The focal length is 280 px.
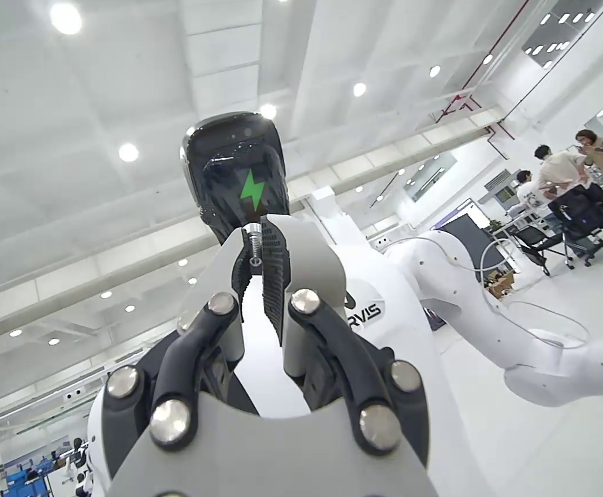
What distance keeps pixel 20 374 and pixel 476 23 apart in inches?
388.09

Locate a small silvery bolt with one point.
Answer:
[254, 243]

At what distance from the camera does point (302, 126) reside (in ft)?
13.319

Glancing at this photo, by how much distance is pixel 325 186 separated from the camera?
15.607 ft

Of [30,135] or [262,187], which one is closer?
[262,187]

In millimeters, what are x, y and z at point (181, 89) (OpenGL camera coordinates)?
(-1337, 1731, -2829)

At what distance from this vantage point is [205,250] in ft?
16.215

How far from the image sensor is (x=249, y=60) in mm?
2869

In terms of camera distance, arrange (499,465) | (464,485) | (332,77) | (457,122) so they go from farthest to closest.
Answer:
(457,122), (332,77), (499,465), (464,485)

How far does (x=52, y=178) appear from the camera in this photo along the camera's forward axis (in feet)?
9.570

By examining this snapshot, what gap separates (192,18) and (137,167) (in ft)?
6.188

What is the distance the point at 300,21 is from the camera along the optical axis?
9.199ft

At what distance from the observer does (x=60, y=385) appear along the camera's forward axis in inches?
195.21

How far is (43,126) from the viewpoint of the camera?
8.029ft

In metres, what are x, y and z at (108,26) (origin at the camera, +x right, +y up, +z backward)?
(-1.659, 1.908, -2.080)

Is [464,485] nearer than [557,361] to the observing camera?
Yes

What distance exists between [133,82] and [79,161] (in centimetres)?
116.7

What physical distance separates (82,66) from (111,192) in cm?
166.1
